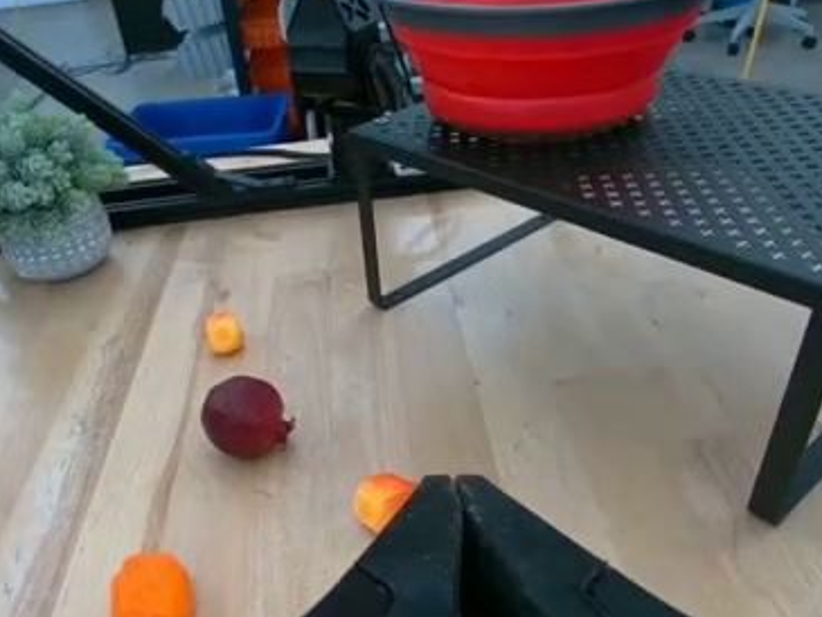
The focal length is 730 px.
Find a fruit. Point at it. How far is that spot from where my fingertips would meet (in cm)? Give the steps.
Where the fingertips would meet: pixel (448, 505), depth: about 10.9 cm
Fruit: pixel (244, 408), depth: about 41.9 cm
Ahead = object depth - fingertip depth = 41.9 - 10.9 = 31.0 cm
Right of the fingertips: about -8.7 cm
Down from the fingertips: about -0.3 cm
Straight-line distance = sqrt(ahead^2 + right^2 + down^2) = sqrt(31.0^2 + (-8.7)^2 + (-0.3)^2) = 32.2 cm
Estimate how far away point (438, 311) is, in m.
0.546
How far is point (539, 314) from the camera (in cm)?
53.2
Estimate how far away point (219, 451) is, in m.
0.446
